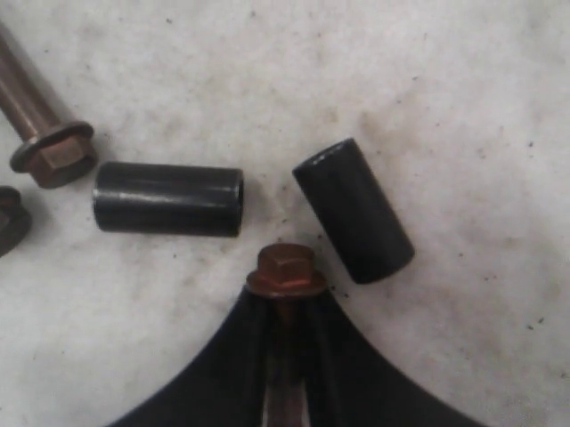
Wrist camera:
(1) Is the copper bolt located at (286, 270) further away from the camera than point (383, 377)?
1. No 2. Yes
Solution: 2.
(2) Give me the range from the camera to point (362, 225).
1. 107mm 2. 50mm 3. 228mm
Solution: 1.
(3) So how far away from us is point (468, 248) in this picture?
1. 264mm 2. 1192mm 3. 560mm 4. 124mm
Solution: 4.
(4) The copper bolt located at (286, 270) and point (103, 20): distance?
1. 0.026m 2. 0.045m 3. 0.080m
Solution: 3.
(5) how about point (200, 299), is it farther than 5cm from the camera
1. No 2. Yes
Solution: 2.
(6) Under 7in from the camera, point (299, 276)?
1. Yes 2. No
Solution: 1.
